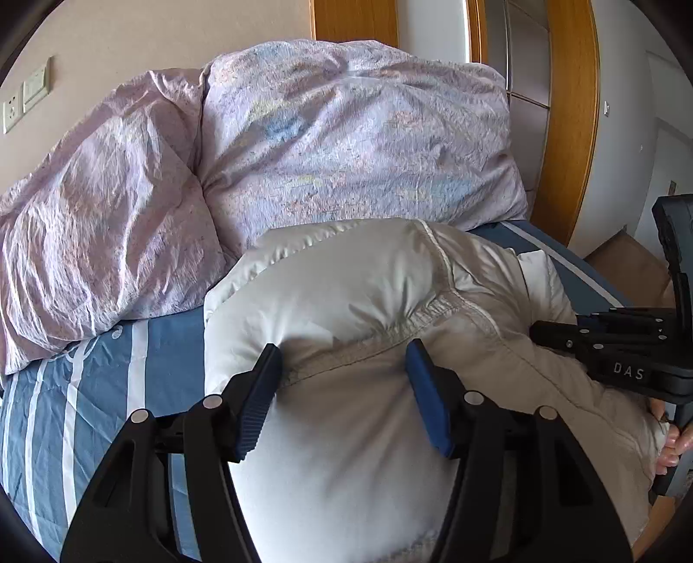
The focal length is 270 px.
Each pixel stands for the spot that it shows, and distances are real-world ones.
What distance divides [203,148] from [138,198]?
0.379ft

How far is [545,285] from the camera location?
0.517ft

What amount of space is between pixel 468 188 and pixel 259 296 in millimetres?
362

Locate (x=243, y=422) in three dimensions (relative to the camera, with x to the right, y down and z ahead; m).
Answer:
(-0.032, 0.044, 0.071)

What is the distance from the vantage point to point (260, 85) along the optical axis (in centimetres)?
25.4

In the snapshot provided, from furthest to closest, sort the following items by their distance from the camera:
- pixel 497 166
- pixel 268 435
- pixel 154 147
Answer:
pixel 497 166, pixel 154 147, pixel 268 435

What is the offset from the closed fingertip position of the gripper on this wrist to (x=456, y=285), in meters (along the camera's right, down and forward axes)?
(0.062, -0.032, 0.009)

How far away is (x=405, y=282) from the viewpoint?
129 mm

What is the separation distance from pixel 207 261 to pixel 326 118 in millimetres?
233

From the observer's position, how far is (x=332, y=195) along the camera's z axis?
319 millimetres

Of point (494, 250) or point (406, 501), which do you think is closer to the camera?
point (406, 501)

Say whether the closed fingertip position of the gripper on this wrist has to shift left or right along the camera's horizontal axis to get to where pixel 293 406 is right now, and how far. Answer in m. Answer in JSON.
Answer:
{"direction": "left", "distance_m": 0.022}

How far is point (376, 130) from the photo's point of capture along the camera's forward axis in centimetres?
30.7

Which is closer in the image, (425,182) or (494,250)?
(494,250)

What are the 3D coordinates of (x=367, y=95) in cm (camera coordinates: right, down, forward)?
(2.8, -24.2, 28.7)

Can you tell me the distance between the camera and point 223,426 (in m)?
0.067

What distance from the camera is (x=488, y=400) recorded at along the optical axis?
0.072 metres

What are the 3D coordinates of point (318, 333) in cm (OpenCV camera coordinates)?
(-1.2, 2.3, 11.8)

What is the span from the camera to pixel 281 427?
0.095m

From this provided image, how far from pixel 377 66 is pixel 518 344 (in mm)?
373

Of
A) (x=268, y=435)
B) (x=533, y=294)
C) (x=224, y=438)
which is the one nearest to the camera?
(x=224, y=438)

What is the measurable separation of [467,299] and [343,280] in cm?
6.7

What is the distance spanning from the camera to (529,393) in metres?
0.089

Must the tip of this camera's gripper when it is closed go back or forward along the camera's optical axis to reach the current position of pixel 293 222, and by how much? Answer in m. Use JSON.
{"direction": "forward", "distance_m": 0.189}

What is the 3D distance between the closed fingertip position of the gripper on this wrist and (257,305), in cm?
5.0

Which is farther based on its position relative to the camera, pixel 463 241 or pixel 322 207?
pixel 322 207

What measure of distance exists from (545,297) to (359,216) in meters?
0.240
